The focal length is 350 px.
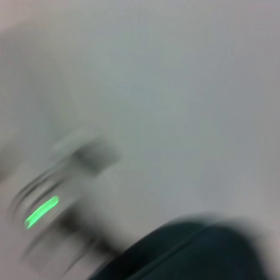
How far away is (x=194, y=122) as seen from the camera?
529 millimetres

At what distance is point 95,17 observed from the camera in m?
0.520

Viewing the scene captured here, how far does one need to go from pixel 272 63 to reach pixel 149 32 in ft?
0.552

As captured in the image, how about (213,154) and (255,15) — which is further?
(213,154)

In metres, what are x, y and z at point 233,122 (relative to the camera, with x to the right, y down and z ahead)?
(0.132, -0.024, 0.506)

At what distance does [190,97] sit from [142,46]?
10.0 centimetres

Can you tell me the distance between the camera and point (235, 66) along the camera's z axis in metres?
0.471

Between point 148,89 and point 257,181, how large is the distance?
8.43 inches

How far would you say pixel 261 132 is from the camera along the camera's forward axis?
0.499 meters

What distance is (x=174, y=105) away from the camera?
527 millimetres

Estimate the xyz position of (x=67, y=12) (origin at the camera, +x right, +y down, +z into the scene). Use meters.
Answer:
(-0.110, -0.192, 0.534)

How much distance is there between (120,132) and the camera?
1.904 feet

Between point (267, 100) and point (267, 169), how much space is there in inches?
4.24

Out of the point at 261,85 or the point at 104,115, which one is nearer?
the point at 261,85

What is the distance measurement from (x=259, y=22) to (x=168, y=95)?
154 mm

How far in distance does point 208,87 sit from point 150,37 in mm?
108

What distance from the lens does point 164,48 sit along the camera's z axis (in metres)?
0.495

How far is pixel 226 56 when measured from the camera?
1.544 feet

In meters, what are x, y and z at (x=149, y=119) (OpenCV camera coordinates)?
(0.016, -0.032, 0.551)

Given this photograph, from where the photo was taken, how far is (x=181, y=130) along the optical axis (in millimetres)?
541
